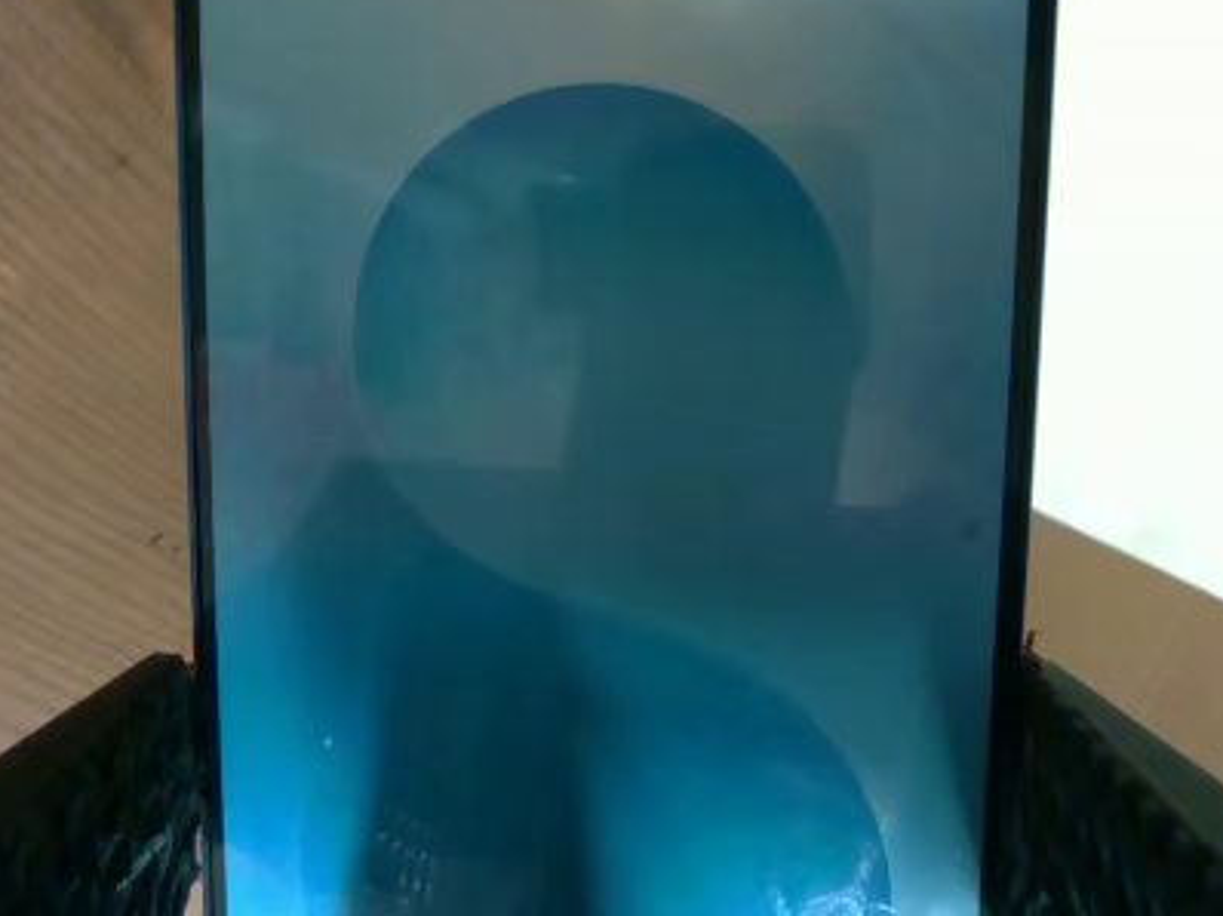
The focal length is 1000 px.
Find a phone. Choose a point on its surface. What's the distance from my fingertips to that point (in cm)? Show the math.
Where the fingertips would meet: pixel (603, 717), depth ≈ 9.5 cm
Phone: pixel (616, 66), depth ≈ 8.3 cm
Forward = object depth − fingertip depth = 8.3 − 9.5 = -1.2 cm
Right of the fingertips ≈ 0.1 cm
Down from the fingertips ≈ -5.9 cm
Total distance = √(forward² + right² + down²) = √((-1.2)² + 0.1² + (-5.9)²) = 6.0 cm
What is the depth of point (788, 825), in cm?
9.2
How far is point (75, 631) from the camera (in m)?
0.282
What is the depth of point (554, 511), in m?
0.088
